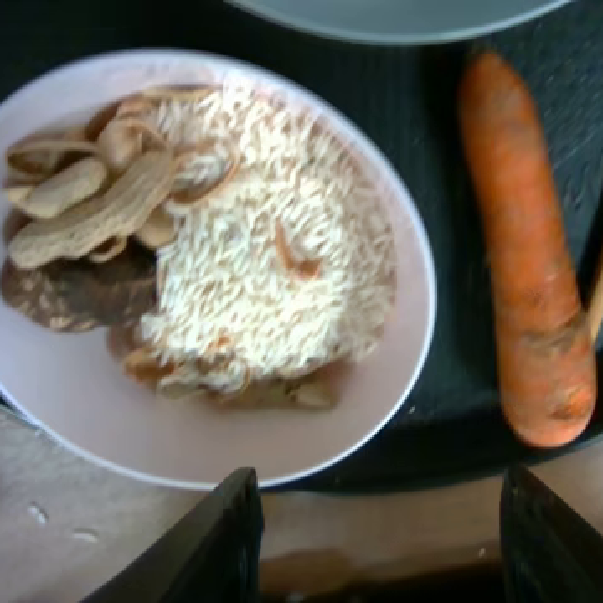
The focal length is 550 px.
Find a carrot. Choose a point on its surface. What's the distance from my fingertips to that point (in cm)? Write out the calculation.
Where the fingertips would meet: pixel (379, 495), depth ≈ 9.5 cm
Carrot: pixel (526, 270), depth ≈ 15.9 cm
Ahead = object depth − fingertip depth = 15.9 − 9.5 = 6.4 cm
Right of the fingertips ≈ 4.3 cm
Down from the fingertips ≈ -4.3 cm
Total distance = √(ahead² + right² + down²) = √(6.4² + 4.3² + (-4.3)²) = 8.8 cm
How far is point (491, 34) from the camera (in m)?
0.151
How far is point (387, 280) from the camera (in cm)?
15.8
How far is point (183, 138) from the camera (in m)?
0.140
